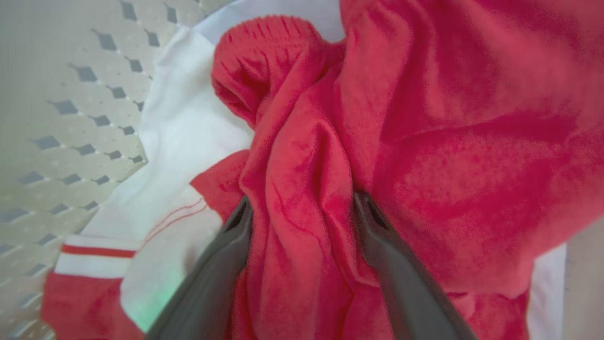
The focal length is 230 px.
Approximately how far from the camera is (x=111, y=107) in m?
0.096

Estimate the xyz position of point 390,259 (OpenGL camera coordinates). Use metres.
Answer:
(0.028, -0.025, -0.071)

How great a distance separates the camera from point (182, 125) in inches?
4.88

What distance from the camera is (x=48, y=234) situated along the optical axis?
0.299 ft

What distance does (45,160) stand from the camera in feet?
0.260

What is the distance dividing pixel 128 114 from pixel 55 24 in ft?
0.151

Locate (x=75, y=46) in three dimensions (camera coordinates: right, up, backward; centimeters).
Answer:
(-7.5, 4.3, -7.1)

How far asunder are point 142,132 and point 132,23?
51 millimetres

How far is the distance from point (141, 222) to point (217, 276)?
81 millimetres

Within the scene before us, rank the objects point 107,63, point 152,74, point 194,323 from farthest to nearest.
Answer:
point 152,74 → point 107,63 → point 194,323

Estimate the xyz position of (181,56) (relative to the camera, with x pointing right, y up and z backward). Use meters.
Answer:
(-0.059, 0.060, -0.110)

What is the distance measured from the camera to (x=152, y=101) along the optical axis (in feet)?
0.371

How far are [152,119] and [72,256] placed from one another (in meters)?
0.075

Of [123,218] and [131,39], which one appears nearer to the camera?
[131,39]

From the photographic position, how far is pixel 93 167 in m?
0.101

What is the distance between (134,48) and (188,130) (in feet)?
0.143

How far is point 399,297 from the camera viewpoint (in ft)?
0.206

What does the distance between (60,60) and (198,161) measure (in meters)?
0.067

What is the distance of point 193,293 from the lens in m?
0.061

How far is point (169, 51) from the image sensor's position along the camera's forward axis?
105mm

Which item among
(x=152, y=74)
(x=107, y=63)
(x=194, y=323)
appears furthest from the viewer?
(x=152, y=74)

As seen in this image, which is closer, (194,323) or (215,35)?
(194,323)

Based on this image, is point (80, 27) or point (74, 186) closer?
point (80, 27)
